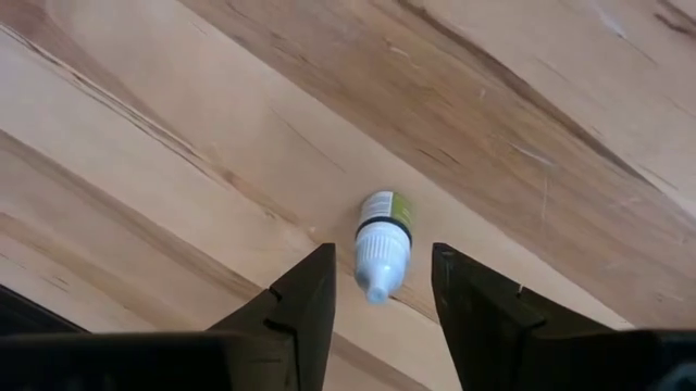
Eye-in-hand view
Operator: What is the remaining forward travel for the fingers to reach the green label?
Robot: 22 millimetres.
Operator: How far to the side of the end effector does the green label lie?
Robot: 8 millimetres to the right.
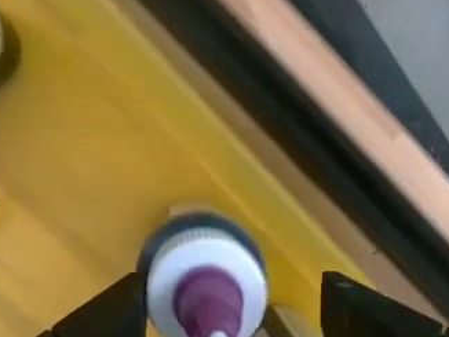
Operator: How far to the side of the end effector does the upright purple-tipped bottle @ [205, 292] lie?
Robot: 8 millimetres to the left.
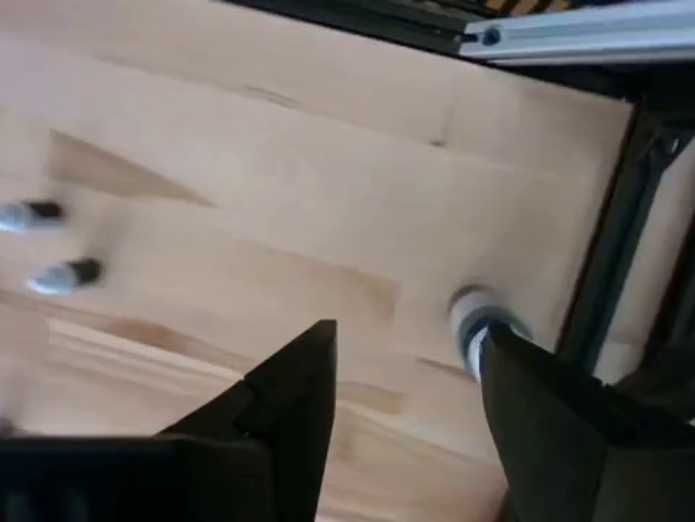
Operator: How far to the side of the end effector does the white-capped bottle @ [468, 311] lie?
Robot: 46 millimetres to the right.
